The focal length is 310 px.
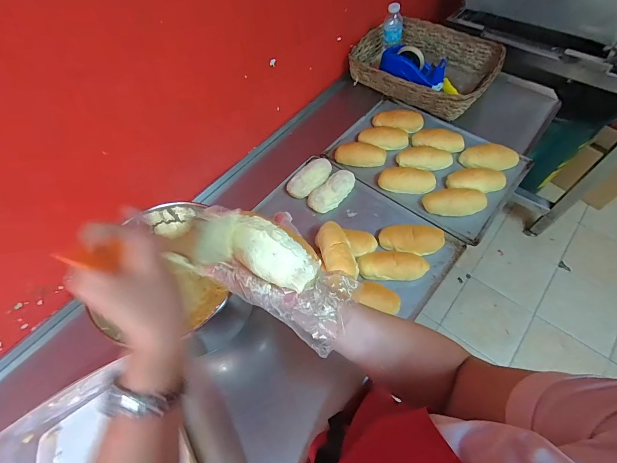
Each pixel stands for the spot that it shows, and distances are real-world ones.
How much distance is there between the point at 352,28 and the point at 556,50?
721 millimetres

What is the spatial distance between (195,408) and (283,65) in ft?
2.64

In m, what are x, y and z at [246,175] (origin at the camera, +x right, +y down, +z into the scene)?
(-0.193, -0.174, 0.973)

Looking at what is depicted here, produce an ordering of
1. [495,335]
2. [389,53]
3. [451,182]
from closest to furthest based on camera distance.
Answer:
[451,182] → [389,53] → [495,335]

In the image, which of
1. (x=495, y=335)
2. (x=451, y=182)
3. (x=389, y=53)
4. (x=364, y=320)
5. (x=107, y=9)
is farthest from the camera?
(x=495, y=335)

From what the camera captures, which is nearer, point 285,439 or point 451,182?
point 285,439

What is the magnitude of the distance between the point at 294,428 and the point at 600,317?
147.3 centimetres

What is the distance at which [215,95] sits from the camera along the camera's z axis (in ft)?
2.38

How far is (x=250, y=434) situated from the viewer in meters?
0.56

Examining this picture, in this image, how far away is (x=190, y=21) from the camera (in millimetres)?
610

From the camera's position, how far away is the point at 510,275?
1471mm

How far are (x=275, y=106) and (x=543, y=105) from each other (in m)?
0.90

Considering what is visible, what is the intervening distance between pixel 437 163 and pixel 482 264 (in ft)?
3.06

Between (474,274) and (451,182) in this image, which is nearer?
(451,182)

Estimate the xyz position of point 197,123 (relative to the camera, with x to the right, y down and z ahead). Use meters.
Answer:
(-0.261, -0.253, 0.734)

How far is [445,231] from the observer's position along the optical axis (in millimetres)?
719

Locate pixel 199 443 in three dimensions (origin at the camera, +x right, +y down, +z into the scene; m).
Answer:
(-0.199, 0.388, 0.573)

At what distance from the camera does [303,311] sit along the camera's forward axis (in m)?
0.37

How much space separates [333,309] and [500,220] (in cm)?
156.6

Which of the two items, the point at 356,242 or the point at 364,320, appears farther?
the point at 356,242

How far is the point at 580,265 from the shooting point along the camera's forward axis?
1.45 meters

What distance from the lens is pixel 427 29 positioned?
3.440 feet

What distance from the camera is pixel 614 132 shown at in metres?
1.43
